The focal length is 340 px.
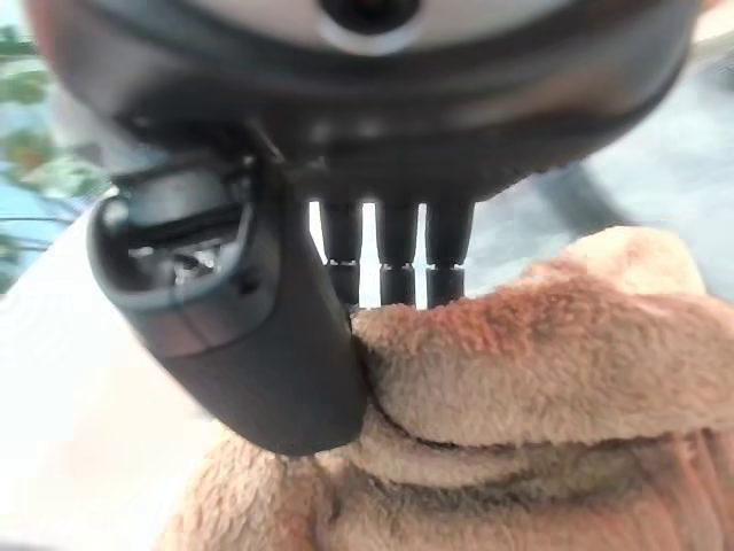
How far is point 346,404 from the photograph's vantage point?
77mm

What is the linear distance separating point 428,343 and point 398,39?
0.055 meters

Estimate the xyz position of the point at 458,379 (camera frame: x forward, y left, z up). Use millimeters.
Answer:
(74, -20, -20)

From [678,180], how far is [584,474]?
0.711 m

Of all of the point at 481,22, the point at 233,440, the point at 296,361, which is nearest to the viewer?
the point at 481,22

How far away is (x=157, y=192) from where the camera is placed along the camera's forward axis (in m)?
0.052

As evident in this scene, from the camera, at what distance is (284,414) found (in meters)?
0.070

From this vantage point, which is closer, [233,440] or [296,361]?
[296,361]

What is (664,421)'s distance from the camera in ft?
0.234

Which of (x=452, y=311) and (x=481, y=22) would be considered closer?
(x=481, y=22)

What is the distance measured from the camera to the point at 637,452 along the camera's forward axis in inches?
2.90

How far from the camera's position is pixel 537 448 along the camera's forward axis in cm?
7.7

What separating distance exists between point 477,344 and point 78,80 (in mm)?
79

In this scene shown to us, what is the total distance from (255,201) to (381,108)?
2.3 cm

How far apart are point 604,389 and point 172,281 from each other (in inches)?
3.28

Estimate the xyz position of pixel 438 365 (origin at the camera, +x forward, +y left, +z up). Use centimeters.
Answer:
(7.5, -1.6, -1.7)

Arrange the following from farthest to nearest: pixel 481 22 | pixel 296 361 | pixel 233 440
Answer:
pixel 233 440, pixel 296 361, pixel 481 22

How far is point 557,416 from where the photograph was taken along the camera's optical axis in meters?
0.073

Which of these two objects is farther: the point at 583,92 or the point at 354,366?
the point at 354,366

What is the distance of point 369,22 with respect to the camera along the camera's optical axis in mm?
42

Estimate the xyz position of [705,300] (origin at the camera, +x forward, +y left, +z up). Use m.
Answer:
(0.071, -0.070, -0.003)

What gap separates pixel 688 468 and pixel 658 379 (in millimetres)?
21

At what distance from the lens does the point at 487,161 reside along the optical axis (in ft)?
0.204
